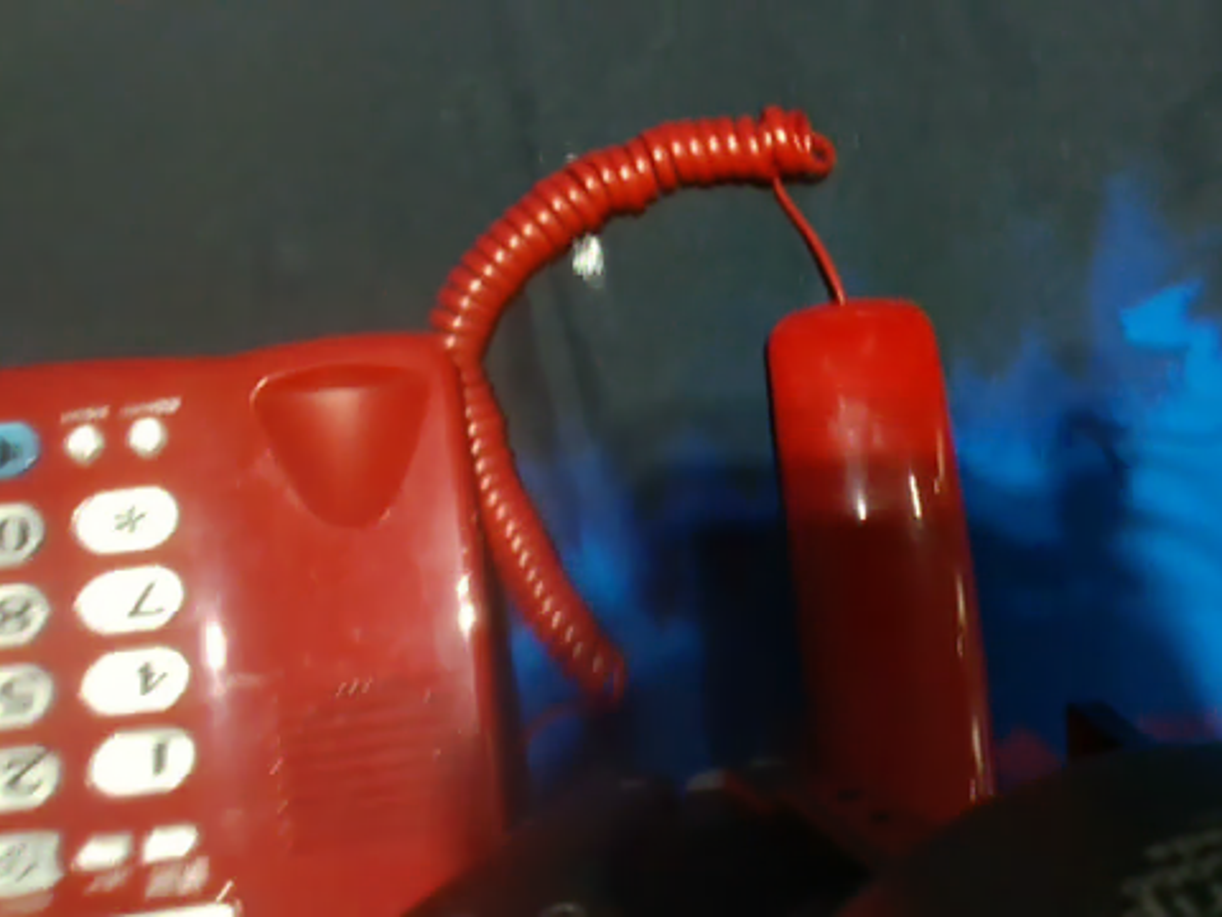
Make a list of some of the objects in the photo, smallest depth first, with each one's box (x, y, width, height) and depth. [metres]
red telephone handset: [433, 110, 562, 738]; 0.301 m
red coiled cord: [433, 107, 412, 593]; 0.304 m

